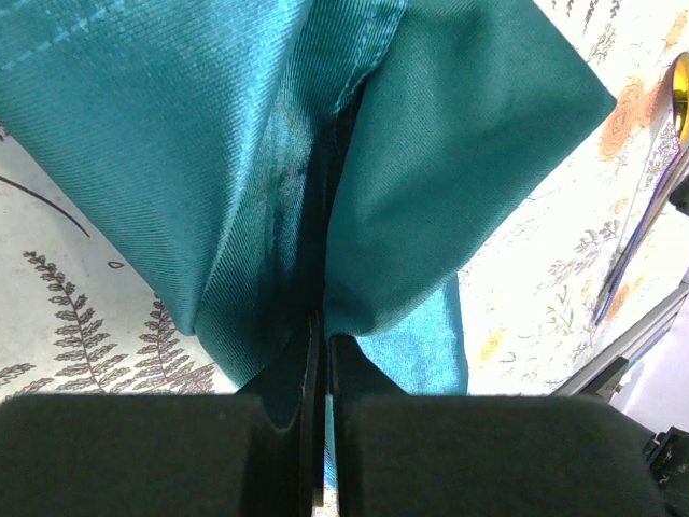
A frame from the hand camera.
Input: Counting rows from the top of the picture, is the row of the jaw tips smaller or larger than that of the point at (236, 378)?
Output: Smaller.
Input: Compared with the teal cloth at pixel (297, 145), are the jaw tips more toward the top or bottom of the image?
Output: Bottom.
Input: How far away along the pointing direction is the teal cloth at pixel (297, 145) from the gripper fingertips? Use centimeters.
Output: 1.3 centimeters.
